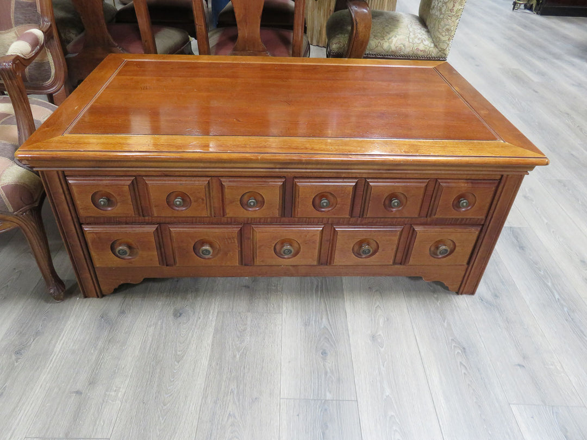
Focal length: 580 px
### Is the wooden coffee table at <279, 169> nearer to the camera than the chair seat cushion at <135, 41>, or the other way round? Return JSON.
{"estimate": "wooden coffee table"}

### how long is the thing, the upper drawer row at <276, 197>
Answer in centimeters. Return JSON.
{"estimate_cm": 98.9}

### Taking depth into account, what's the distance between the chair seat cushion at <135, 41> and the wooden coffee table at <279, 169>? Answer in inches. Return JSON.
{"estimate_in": 40.3}

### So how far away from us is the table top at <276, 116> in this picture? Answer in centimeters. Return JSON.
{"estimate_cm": 141.6}

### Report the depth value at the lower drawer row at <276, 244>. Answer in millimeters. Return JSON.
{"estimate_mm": 1461}

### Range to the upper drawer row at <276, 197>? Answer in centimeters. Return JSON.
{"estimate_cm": 136.7}

